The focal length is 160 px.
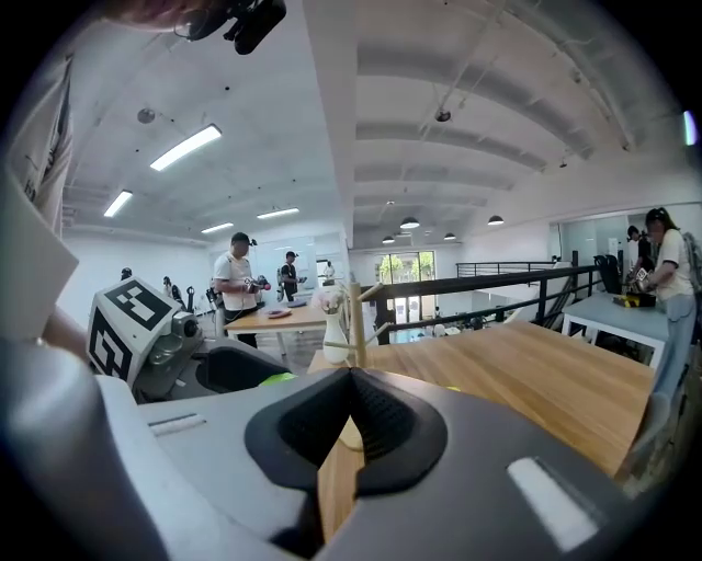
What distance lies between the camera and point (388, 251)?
7120 millimetres

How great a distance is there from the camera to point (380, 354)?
26.61 inches

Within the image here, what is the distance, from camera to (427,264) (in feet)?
23.733

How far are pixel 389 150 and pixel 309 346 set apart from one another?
14.646ft

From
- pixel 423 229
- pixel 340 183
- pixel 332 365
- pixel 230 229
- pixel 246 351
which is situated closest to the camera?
pixel 246 351

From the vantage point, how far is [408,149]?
3090mm

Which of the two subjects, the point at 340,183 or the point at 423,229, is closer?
the point at 340,183

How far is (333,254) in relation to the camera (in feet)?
18.710

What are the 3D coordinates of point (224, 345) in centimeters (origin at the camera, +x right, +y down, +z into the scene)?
(-14.7, 7.2, 15.9)

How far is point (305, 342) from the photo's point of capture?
2.897 metres

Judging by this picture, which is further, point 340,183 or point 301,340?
point 301,340

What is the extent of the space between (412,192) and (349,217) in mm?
3297

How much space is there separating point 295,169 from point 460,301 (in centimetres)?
918.5

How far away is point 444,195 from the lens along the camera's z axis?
5204 millimetres

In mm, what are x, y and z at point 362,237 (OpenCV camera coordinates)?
(520, -2010, 6944)

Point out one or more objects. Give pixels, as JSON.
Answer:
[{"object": "black railing", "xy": [516, 276]}, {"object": "white ceiling", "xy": [462, 111]}]

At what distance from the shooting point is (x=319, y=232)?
5.302 metres

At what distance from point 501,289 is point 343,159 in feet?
25.038
